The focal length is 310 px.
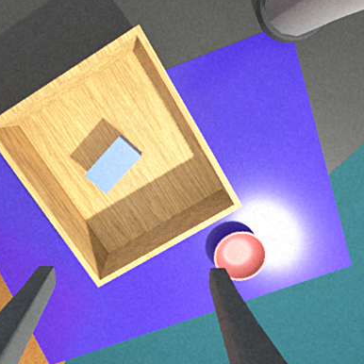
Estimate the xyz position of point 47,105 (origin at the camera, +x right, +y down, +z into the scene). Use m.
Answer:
(-0.180, -0.103, 0.406)

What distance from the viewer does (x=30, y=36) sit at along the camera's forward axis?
0.40 metres

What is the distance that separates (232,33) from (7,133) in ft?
1.04

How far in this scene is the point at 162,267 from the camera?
0.49m

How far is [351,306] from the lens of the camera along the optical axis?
4.578 feet

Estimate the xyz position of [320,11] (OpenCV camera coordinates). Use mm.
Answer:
(128, -159, 300)

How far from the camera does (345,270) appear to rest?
1.35m

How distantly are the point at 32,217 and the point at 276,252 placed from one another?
1.225 ft

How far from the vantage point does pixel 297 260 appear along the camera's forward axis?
50.5 centimetres

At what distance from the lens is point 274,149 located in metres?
0.46

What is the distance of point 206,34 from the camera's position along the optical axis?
41.3cm

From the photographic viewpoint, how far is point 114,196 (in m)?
0.45
